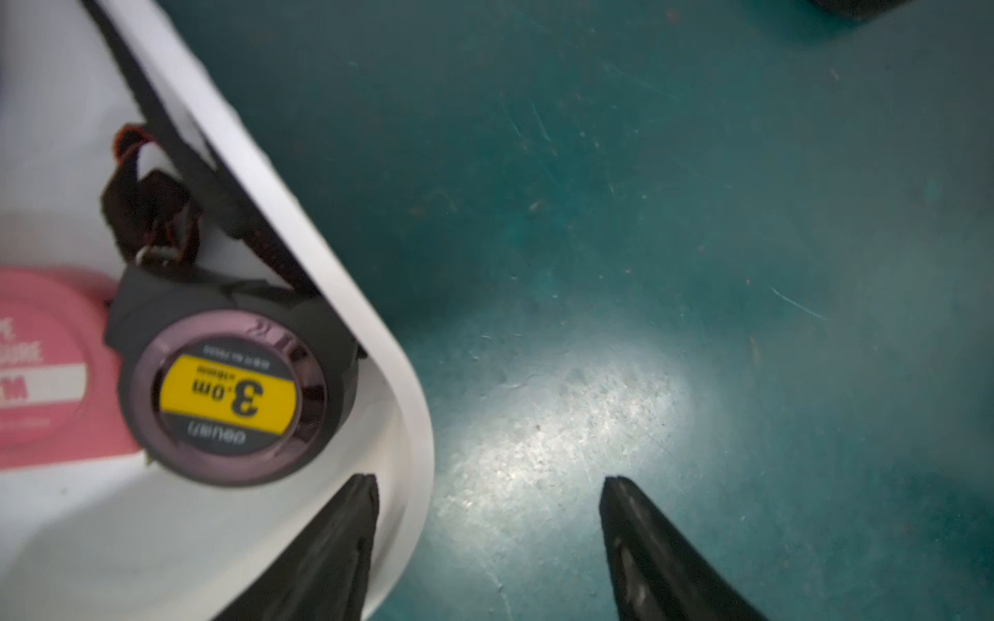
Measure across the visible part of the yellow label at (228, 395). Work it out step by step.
True span ≈ 1.5 cm
Edges: (223, 422), (234, 367)
Span in the image = sqrt((234 - 223)^2 + (422 - 367)^2) = 56 px
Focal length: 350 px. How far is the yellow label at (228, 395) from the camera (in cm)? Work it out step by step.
Distance = focal length * true span / span in the image = 350 * 1.5 / 56 = 9.4 cm
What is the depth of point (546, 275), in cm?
15.2
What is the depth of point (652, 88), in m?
0.153
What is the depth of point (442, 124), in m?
0.136
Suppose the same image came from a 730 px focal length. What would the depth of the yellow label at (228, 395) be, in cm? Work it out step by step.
Distance = focal length * true span / span in the image = 730 * 1.5 / 56 = 19.6 cm
